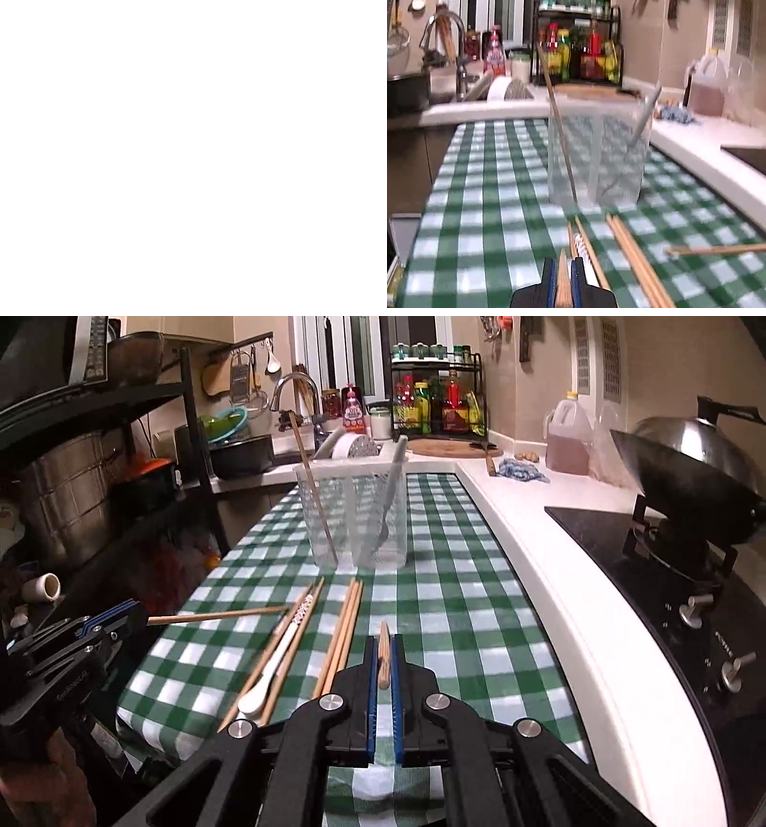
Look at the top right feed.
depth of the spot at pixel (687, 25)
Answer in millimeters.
About 969 millimeters.

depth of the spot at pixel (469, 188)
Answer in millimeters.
About 446 millimeters.

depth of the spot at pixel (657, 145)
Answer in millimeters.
About 658 millimeters.

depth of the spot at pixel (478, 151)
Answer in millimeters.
About 608 millimeters.

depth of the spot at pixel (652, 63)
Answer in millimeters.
About 1060 millimeters.

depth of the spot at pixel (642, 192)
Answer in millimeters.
About 470 millimeters.

